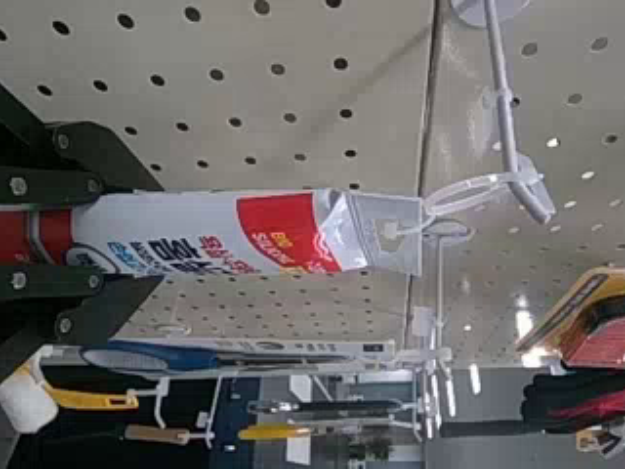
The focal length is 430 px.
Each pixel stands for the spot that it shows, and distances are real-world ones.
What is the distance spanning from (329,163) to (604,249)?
0.228 meters

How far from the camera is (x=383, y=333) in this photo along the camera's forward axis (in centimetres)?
48.4

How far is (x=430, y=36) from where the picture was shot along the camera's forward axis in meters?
0.177

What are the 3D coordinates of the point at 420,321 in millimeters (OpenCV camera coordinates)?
(71, 57, 272)

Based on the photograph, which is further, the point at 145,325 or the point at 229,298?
the point at 145,325

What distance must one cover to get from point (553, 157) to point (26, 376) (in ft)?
1.737

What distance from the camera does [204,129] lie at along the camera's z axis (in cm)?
23.0

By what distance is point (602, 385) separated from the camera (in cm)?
35.9

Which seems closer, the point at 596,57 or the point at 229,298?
the point at 596,57

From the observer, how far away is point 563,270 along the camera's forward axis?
1.112ft

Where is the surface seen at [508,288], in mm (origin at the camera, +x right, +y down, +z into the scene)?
(178, 49, 372)

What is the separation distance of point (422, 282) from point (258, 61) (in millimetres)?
244

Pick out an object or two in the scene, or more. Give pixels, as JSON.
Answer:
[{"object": "red glue tube", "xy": [213, 235]}]

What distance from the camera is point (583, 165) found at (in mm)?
235

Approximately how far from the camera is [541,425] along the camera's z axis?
39.3 cm

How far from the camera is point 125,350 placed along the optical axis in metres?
0.266

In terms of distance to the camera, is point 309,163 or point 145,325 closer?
point 309,163

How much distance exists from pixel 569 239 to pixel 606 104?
129 millimetres
